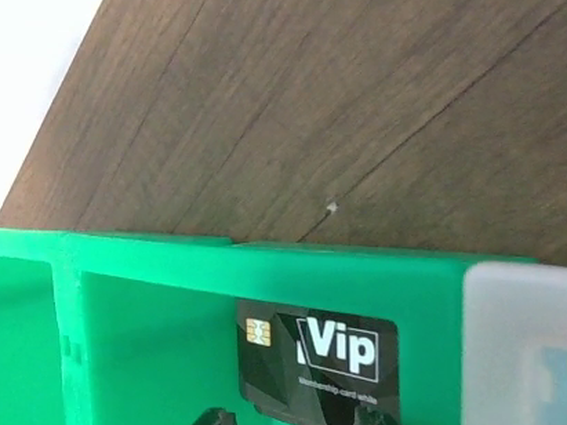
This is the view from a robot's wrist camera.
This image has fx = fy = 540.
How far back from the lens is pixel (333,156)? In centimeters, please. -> The camera sees pixel (333,156) at a depth of 18.9 centimeters.
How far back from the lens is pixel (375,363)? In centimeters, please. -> The camera sees pixel (375,363) at a depth of 15.4 centimeters.
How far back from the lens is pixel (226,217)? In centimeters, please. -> The camera sees pixel (226,217) at a depth of 22.6 centimeters.
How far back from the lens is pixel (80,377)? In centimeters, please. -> The camera sees pixel (80,377) at a depth of 15.7 centimeters.
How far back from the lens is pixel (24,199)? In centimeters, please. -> The camera sees pixel (24,199) at a depth of 35.9 centimeters.
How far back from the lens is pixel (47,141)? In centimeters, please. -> The camera sees pixel (47,141) at a depth of 32.9 centimeters.
